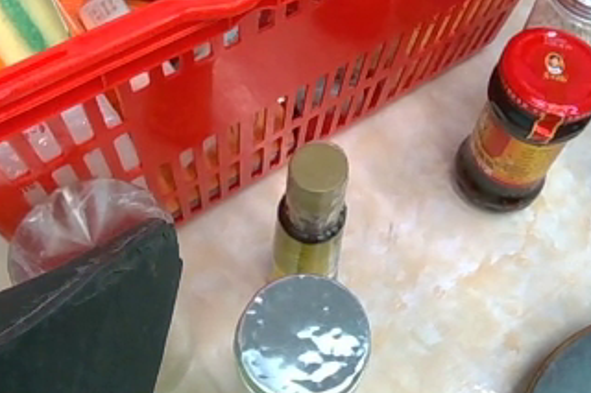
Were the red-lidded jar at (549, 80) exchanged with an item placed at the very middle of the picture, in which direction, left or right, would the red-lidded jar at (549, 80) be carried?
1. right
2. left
2

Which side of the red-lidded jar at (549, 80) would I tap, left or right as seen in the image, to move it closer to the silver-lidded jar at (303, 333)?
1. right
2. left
1

